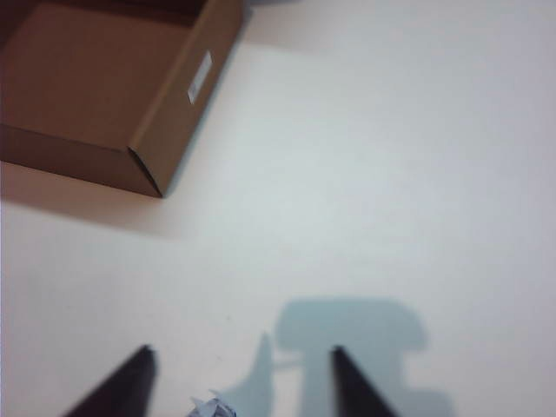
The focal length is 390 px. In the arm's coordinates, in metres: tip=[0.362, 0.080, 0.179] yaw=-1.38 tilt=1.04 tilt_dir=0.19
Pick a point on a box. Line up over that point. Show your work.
Box: pixel (109, 80)
Going straight down, the gripper lands at: (270, 393)
Gap right in the picture ≈ -0.144 m
Gap up in the picture ≈ 0.235 m
Picture right, in the arm's axes = (cos(yaw), sin(yaw)) = (cos(-1.38), sin(-1.38)) = (0.190, -0.982)
Picture up, in the arm's axes = (-sin(yaw), cos(yaw)) = (0.982, 0.190)
Move = gap right · picture right + gap up · picture up = -0.144 · (0.190, -0.982) + 0.235 · (0.982, 0.190) = (0.203, 0.186) m
Goal = tip + move = (0.362, 0.080) + (0.203, 0.186) = (0.565, 0.266) m
Length of the move = √(0.203² + 0.186²) = 0.275 m
Lined up before moving (within 0.02 m)? 0.275 ≥ 0.02, so no
